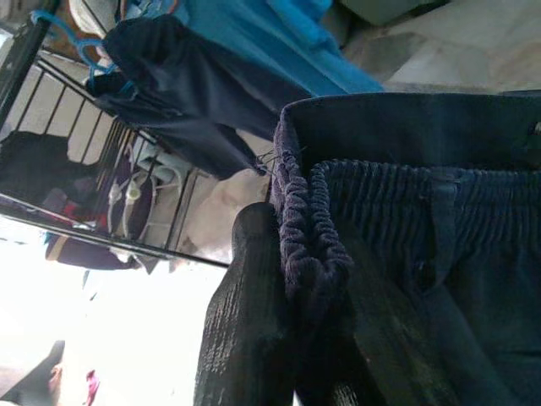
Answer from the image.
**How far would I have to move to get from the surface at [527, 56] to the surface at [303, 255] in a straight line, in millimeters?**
Best guess: 1010 millimeters.

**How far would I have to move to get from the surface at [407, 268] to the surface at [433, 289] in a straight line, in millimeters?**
Best guess: 14 millimeters.

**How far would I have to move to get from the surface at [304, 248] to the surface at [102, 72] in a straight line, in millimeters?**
Best guess: 689 millimeters.

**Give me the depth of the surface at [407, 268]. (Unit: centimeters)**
It's about 11.4 centimeters away.

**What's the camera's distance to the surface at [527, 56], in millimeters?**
The camera is 802 millimeters from the surface at [527, 56].

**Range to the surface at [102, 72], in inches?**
The surface at [102, 72] sits about 24.6 inches away.

